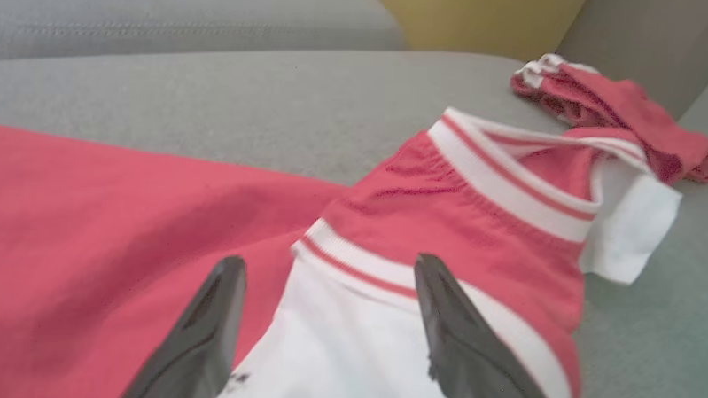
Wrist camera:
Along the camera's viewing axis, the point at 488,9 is 68.2 cm out.
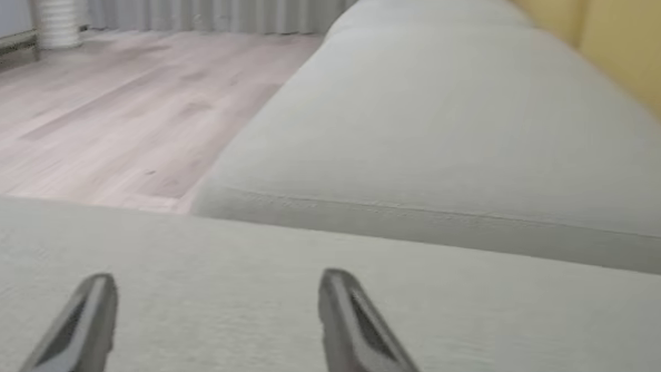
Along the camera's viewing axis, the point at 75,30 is 324.3 cm out.
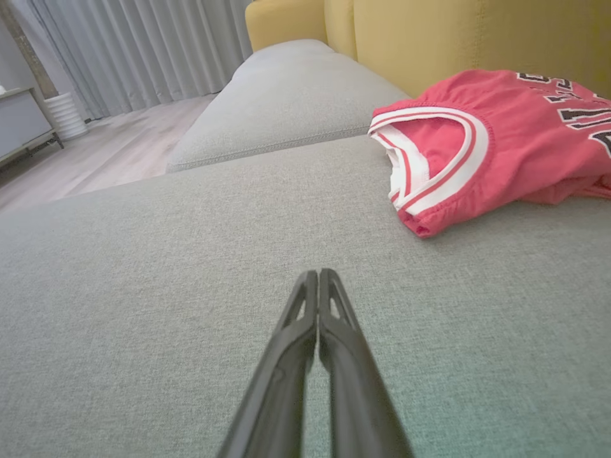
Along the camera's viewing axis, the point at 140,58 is 336.7 cm out.
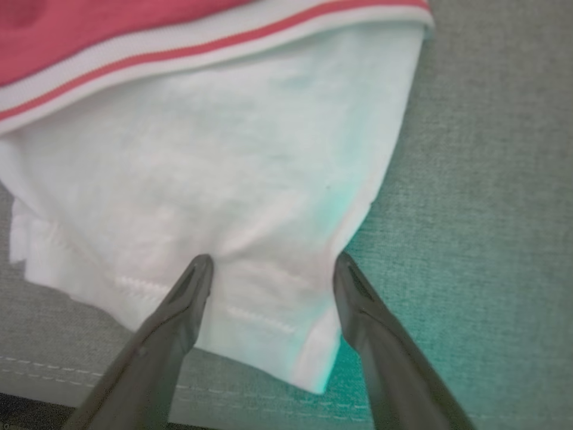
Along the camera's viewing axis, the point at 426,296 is 9.8 cm out.
